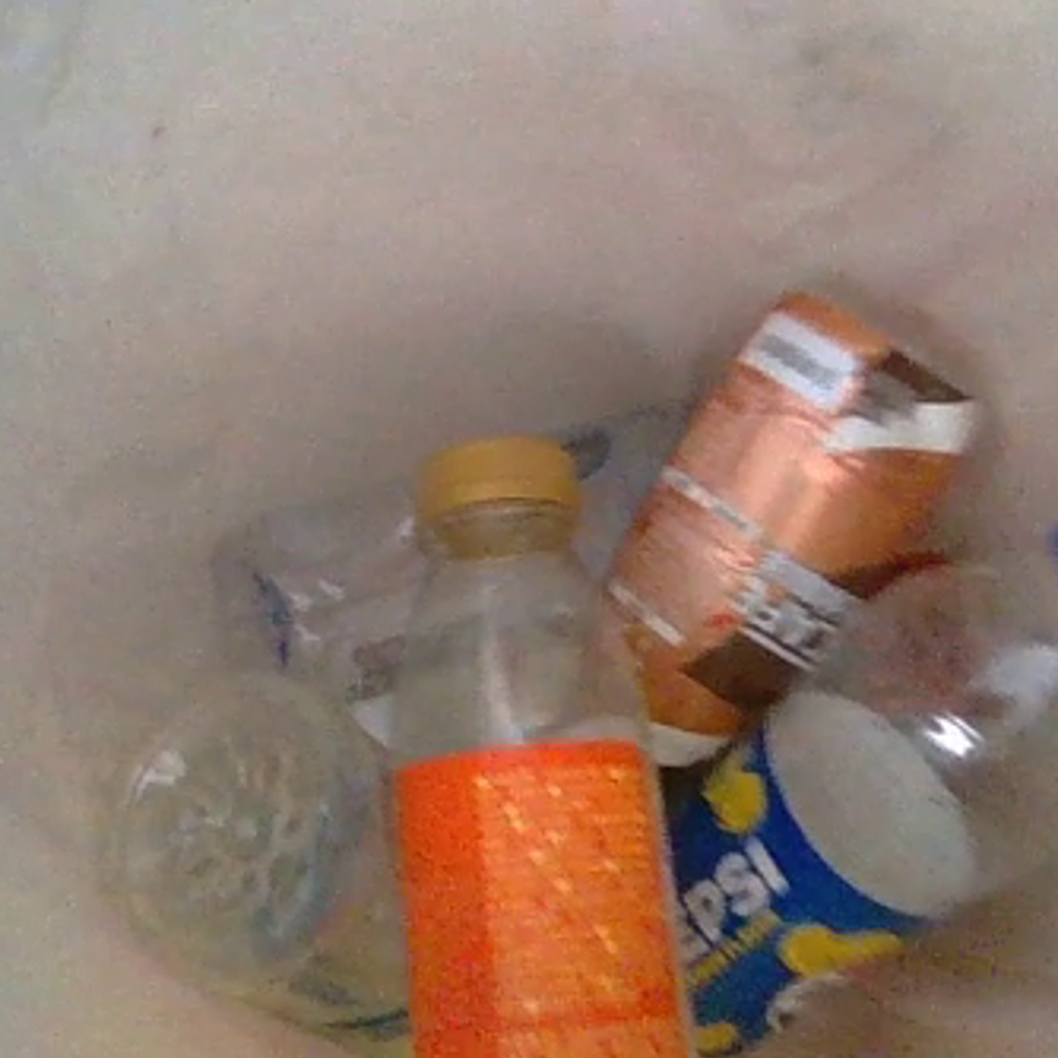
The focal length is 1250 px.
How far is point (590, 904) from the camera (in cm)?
24.2
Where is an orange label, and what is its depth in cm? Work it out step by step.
Pixel: (552, 1053)
Endpoints: (409, 963), (671, 943)
Span in the image = sqrt((671 - 409)^2 + (963 - 943)^2) = 263 px
Actual span ≈ 5.2 cm
Depth = focal length * actual span / span in the image = 1250 * 5.2 / 263 = 24.7 cm
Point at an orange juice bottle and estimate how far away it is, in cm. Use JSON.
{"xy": [543, 989], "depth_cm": 23.4}
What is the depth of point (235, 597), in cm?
30.1
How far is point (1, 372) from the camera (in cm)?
20.6
